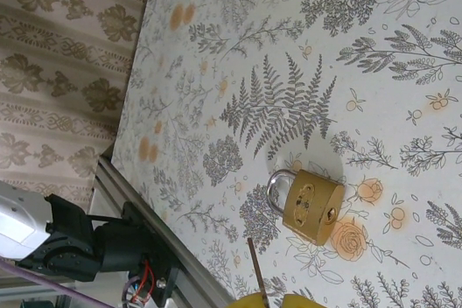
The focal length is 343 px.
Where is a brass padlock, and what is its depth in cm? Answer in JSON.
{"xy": [309, 206], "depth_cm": 25.0}
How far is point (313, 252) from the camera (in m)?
0.266
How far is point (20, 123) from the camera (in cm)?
61.5
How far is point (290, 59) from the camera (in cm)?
30.7
